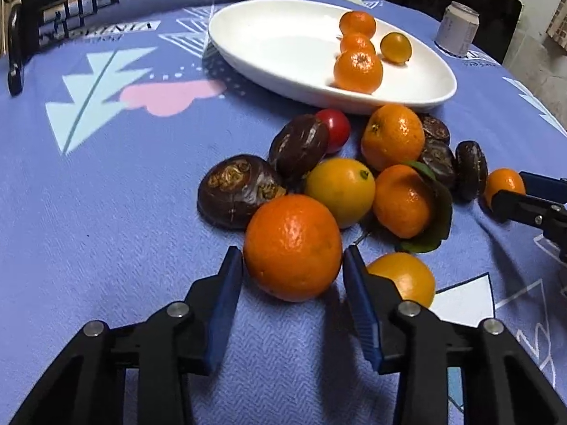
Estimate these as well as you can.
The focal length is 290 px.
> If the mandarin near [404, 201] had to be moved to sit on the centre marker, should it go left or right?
left
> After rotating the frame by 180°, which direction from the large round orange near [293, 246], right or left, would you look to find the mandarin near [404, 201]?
left
